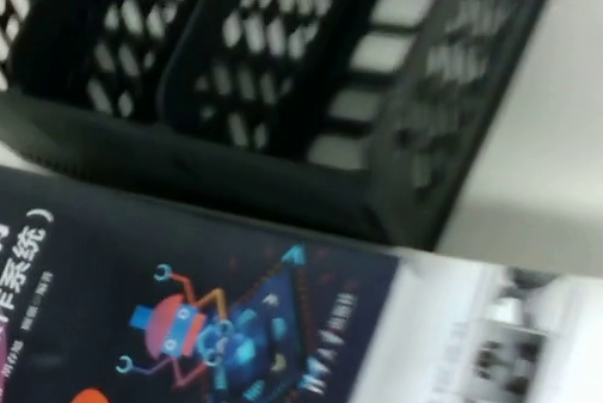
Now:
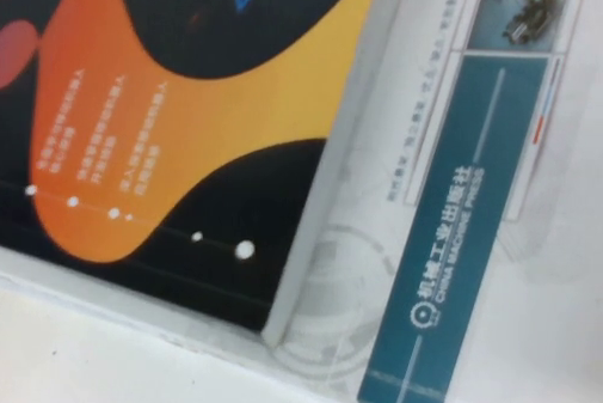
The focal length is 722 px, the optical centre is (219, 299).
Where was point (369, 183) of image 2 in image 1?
out of view
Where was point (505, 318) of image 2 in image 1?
out of view
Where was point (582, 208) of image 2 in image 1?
out of view
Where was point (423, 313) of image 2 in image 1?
out of view
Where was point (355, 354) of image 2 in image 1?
out of view
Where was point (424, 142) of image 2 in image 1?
out of view
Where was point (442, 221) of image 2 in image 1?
out of view
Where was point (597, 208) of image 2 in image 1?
out of view
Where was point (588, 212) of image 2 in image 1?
out of view
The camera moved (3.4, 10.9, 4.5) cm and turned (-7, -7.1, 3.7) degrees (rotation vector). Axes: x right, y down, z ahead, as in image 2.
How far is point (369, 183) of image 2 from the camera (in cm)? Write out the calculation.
Match in image 1: out of view, so can't triangulate
Depth by eye: about 19.2 cm
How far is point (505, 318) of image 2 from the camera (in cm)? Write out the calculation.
Match in image 1: out of view, so can't triangulate
Depth by eye: about 16.7 cm
